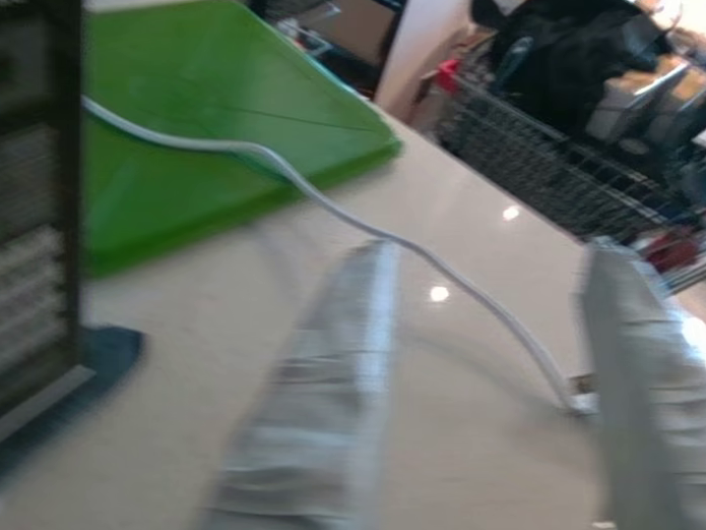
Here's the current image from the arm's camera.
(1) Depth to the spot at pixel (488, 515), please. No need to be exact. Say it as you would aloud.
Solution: forty-five centimetres
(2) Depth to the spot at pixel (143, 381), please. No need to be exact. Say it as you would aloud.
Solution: forty-five centimetres
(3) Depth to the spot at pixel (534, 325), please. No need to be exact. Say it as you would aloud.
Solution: fifty-nine centimetres
